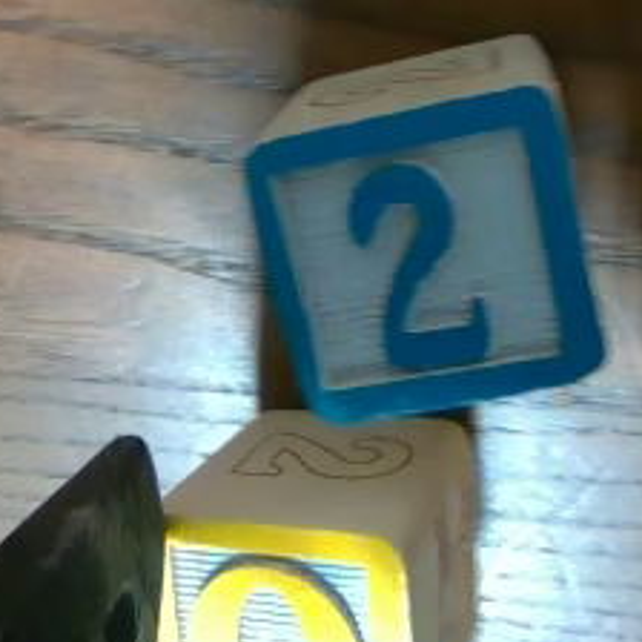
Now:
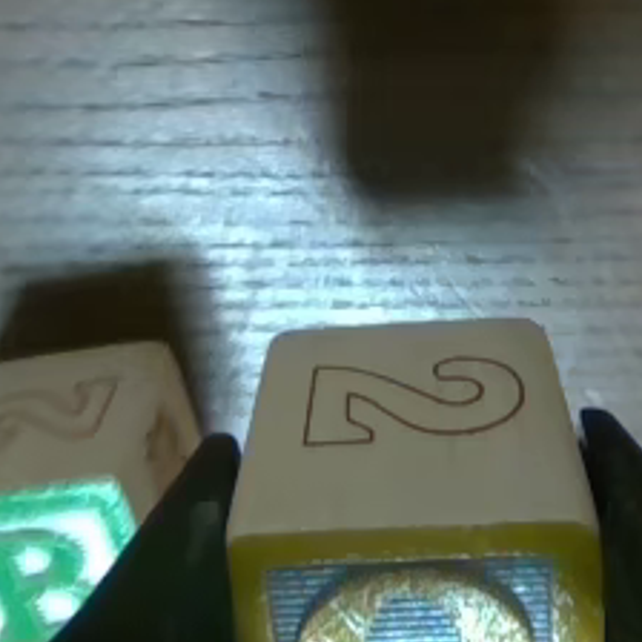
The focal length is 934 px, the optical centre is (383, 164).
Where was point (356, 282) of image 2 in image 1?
out of view
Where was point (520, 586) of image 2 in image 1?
moved
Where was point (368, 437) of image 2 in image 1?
moved
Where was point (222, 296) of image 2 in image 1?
out of view
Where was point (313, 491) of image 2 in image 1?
moved
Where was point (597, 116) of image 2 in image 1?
out of view
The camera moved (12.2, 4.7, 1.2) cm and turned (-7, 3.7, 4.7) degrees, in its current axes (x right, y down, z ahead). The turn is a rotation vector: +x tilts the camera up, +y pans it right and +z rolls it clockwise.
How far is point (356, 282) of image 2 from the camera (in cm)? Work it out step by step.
In image 1: out of view, so can't triangulate
Depth by eye ≈ 13.4 cm
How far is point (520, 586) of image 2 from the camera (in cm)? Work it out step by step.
In image 1: it moved, so can't triangulate
Depth by eye ≈ 7.2 cm
